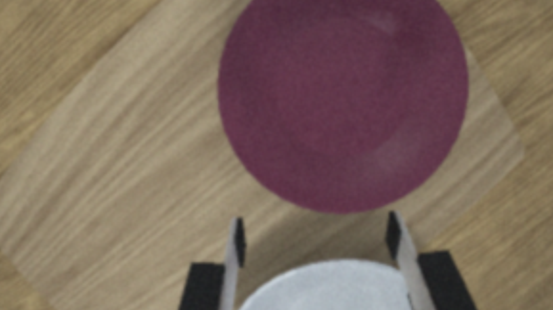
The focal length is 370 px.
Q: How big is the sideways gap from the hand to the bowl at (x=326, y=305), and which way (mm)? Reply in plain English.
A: About 15 millimetres right.
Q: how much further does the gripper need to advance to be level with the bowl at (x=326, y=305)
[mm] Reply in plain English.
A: 47 millimetres ahead.
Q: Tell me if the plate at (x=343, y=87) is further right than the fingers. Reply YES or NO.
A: YES
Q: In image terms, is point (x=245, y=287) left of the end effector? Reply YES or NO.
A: YES
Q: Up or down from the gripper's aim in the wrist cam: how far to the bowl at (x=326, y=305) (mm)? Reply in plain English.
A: I'd say 120 millimetres down.
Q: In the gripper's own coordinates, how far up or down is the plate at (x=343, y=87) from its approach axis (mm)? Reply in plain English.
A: It's 40 millimetres up.
